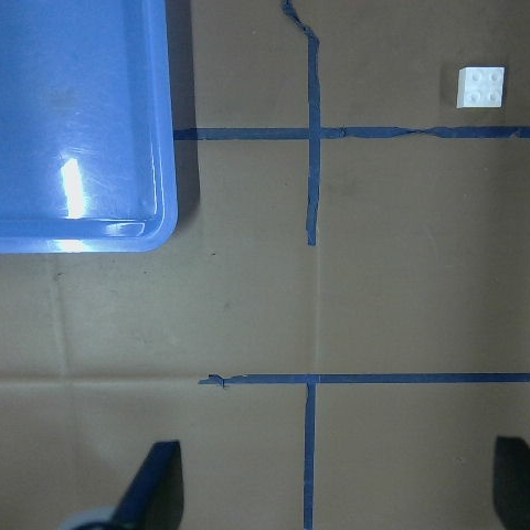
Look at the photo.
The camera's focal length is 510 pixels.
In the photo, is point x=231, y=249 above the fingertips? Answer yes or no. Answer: yes
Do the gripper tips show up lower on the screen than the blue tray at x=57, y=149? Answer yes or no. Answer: yes
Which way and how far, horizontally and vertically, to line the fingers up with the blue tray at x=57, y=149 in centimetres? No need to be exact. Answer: left by 23 centimeters / up by 13 centimeters
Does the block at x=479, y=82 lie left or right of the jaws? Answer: right
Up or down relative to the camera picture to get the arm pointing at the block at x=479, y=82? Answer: up
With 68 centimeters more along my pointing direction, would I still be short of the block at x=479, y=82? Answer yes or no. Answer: no
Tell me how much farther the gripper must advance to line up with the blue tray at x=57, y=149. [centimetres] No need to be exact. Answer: approx. 31 centimeters
